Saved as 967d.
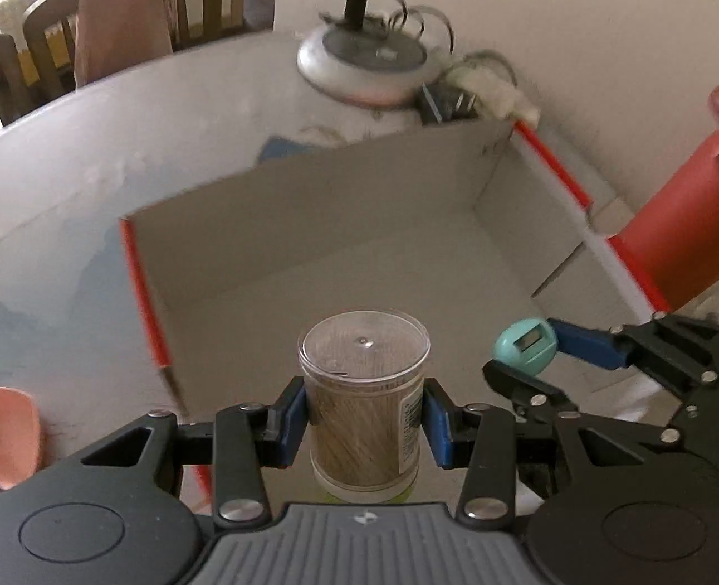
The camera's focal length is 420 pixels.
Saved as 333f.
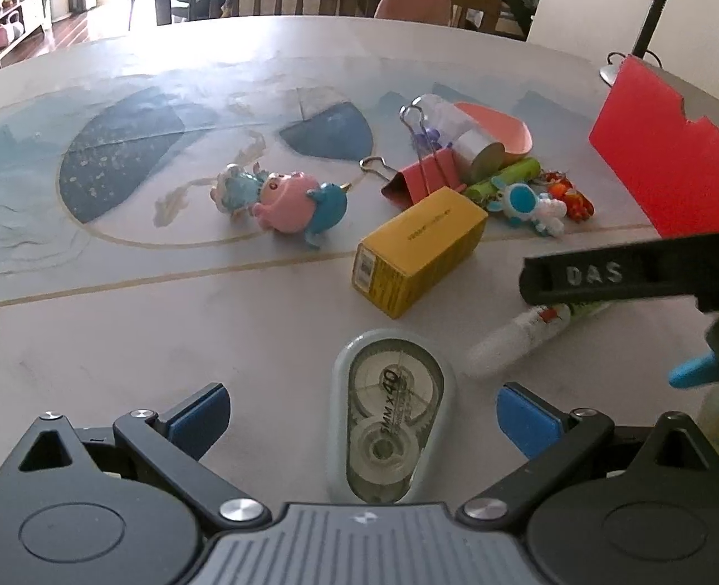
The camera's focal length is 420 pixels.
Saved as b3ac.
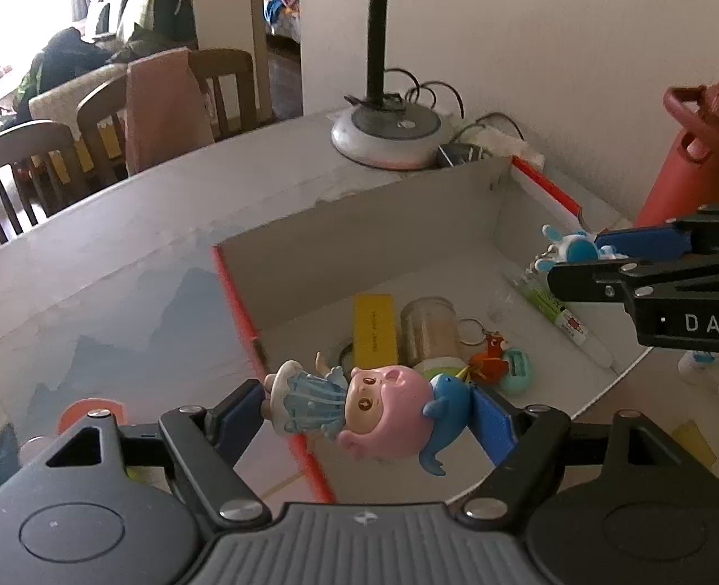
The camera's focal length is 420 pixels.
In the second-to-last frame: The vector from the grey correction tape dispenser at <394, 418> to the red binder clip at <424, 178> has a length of 14.3 cm.
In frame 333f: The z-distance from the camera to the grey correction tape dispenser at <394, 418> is 14.9 cm.
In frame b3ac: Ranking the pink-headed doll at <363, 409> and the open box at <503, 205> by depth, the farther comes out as the open box.
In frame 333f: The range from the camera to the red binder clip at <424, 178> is 23.4 cm.
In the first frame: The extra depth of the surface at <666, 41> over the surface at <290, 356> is 4.2 cm.
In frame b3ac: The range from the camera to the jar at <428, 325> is 29.9 cm.
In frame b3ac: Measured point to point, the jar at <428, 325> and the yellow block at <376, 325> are 4.0 cm apart.
